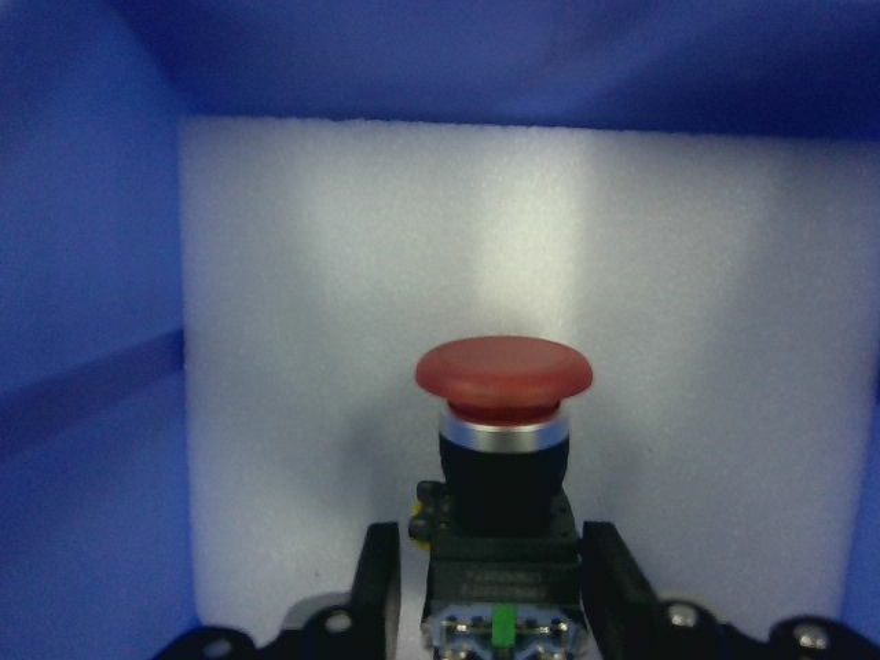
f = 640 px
- Is the target, the blue plastic bin at (x=99, y=76), left or right of where the fingers are?
- Left.
- how far left right up down to get on the red-capped button at (x=502, y=381)
- 1 mm to the right / 50 mm up.
- How much should the hand move up or down, in its own frame, to line up with the blue plastic bin at (x=99, y=76)?
- 109 mm up.
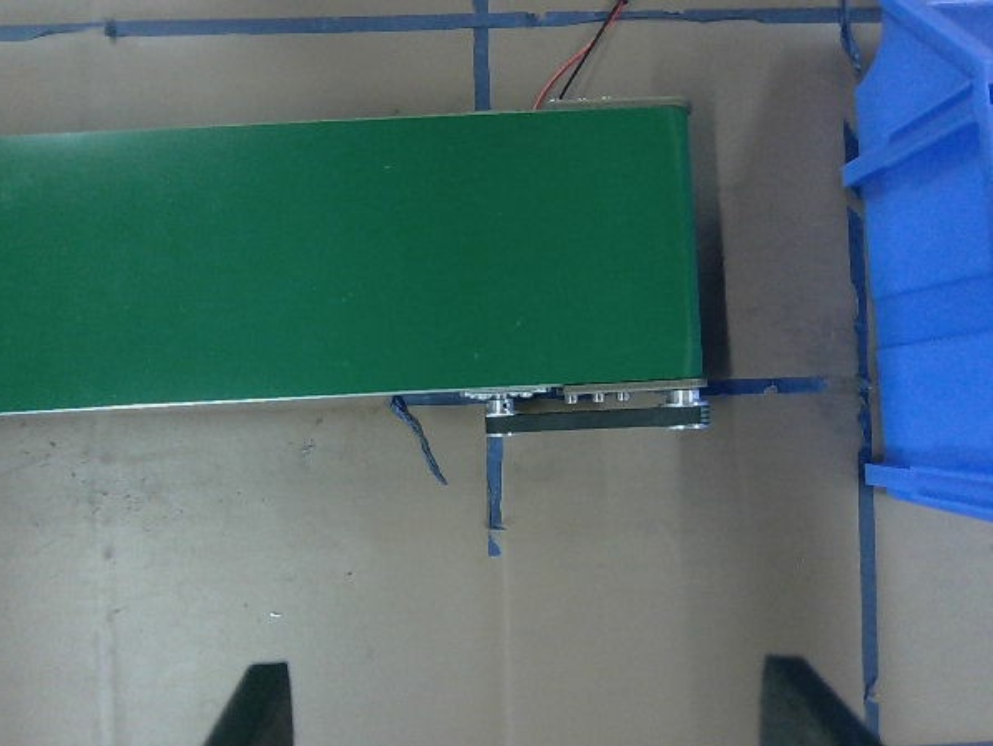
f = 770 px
- Is the target, the blue plastic bin at (x=920, y=173), left or right of where the fingers are?
- Right.
- How much should the hand move up or down, in its own frame, to line up with the blue plastic bin at (x=920, y=173)?
- 152 mm up.
